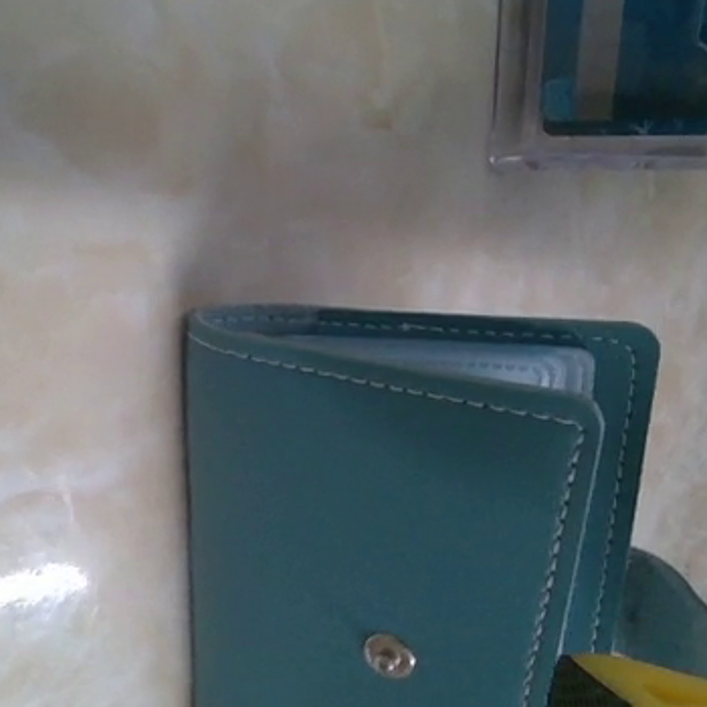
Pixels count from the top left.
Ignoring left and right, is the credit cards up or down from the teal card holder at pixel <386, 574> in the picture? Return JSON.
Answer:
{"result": "up"}
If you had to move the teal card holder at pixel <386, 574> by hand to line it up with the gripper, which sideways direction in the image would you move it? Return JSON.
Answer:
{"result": "left"}
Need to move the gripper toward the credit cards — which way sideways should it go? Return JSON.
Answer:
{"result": "right"}
